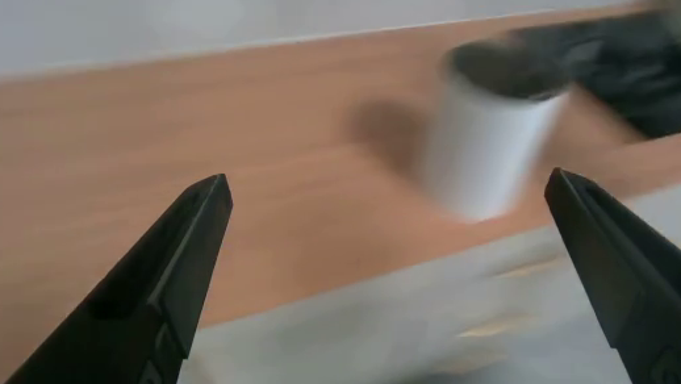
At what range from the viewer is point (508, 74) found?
20.11 inches

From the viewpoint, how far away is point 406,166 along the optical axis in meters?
0.673

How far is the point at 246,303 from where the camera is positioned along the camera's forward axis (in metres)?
0.497

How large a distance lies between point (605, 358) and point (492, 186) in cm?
113.5

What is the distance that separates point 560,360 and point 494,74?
113.8 centimetres

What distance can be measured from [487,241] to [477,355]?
0.767m

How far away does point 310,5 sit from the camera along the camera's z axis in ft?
2.953

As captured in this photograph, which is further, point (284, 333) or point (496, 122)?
point (284, 333)

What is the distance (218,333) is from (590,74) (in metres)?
0.910

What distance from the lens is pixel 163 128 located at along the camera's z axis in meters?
0.695

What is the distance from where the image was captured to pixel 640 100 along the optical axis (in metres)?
0.868

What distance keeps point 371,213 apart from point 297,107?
26.5 cm

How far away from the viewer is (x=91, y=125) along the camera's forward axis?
27.12 inches

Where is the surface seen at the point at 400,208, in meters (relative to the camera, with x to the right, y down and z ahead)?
(0.085, 0.024, 0.612)

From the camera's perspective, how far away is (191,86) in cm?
77.9

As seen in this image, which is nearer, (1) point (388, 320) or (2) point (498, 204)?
(2) point (498, 204)

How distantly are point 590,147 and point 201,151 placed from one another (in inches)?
26.21

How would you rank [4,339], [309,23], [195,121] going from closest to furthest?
[4,339] < [195,121] < [309,23]

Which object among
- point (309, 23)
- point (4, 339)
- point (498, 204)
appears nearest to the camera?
point (4, 339)

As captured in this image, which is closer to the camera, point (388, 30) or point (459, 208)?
point (459, 208)

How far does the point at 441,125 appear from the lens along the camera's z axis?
53.4 cm

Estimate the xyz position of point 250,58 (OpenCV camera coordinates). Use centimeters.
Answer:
(-17.9, -26.4, 85.9)

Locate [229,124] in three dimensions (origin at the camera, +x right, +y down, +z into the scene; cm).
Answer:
(-18.4, -11.1, 71.4)
